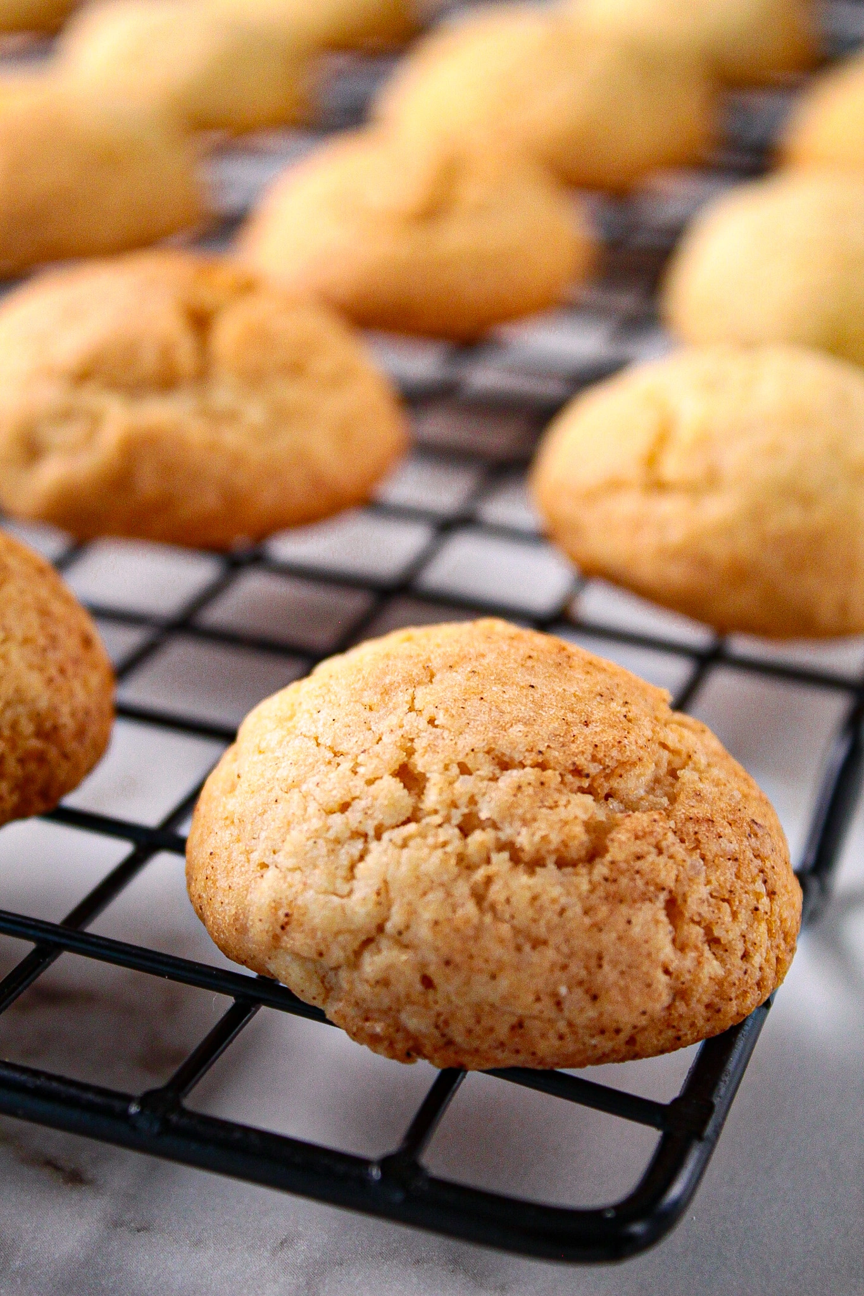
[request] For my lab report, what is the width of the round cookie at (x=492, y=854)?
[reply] 51 mm
